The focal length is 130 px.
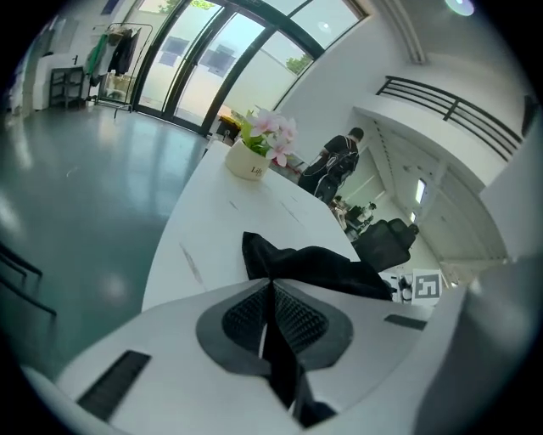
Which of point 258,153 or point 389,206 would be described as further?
point 389,206

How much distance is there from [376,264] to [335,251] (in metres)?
1.14

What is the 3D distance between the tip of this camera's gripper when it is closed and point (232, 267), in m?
0.08

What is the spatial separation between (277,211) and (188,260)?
24.5 cm

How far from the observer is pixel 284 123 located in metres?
0.26

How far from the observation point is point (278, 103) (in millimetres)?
2000

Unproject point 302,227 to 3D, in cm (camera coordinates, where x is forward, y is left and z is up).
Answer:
(37.1, -9.2, -3.1)

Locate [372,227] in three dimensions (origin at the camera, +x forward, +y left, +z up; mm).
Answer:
(1220, -1144, -118)

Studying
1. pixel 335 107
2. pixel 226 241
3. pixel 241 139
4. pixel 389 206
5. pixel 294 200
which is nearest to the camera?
pixel 226 241

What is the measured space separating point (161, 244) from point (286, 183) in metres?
0.51

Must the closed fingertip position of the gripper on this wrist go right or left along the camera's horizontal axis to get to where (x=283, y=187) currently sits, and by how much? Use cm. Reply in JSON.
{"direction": "right", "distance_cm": 4.2}

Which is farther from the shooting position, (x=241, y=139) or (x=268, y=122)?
(x=241, y=139)

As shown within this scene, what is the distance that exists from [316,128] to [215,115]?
2031 mm

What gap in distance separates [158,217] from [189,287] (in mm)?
1035

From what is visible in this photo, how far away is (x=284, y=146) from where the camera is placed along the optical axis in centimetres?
27.5

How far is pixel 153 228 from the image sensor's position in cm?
73.8

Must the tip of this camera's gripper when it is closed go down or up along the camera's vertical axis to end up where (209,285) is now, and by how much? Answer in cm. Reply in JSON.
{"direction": "down", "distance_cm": 2.6}

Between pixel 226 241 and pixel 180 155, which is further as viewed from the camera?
pixel 180 155

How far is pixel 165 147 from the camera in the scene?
51.63 inches

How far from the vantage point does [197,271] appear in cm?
13.3

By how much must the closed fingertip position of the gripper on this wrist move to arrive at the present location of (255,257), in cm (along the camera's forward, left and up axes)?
(6.8, 3.0, -0.5)

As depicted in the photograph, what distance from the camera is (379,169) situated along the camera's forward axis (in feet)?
11.51

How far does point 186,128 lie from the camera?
193.3cm

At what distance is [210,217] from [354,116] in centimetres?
353.3

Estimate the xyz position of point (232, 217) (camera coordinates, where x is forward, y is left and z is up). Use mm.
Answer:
(227, 71, -1)

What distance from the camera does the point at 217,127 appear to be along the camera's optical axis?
193.4 cm

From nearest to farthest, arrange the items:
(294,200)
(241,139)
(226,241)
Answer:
(226,241) → (241,139) → (294,200)
